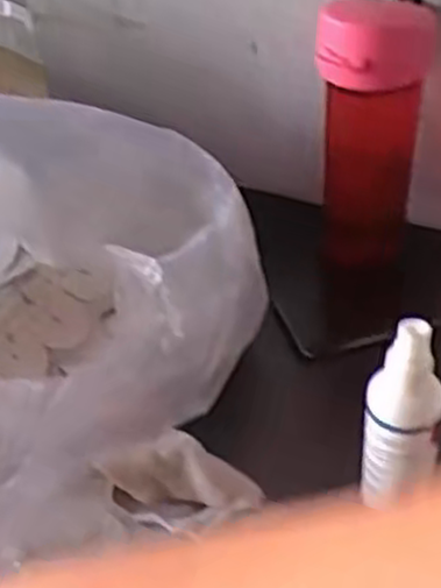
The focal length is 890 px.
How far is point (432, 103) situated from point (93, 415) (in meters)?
0.33

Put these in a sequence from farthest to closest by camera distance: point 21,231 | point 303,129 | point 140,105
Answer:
1. point 140,105
2. point 303,129
3. point 21,231

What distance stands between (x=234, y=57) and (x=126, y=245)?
0.826 ft

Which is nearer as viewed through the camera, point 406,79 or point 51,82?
point 406,79

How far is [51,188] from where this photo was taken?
2.016 feet

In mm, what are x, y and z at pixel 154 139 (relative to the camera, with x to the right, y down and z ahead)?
(-44, -101, 602)

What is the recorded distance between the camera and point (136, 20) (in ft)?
2.48

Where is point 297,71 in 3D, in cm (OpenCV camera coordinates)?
(5.8, -16.9, 71.1)

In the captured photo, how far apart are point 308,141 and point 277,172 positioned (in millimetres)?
48

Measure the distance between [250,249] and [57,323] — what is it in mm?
134

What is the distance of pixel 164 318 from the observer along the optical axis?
534mm

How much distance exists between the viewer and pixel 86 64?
79.7 cm

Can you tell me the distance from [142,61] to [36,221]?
9.11 inches

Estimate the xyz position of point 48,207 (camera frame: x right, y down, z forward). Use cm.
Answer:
(-11.8, -5.8, 61.3)

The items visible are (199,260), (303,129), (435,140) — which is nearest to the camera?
(199,260)

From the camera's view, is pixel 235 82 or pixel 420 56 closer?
pixel 420 56

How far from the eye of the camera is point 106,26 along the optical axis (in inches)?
30.19

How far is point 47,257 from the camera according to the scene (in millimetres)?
566

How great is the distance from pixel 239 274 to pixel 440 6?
0.23 meters

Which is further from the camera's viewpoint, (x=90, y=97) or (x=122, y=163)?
(x=90, y=97)

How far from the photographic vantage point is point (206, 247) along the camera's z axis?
53.5cm

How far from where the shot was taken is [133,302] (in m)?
0.56

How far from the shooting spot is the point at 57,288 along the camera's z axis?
0.58 m
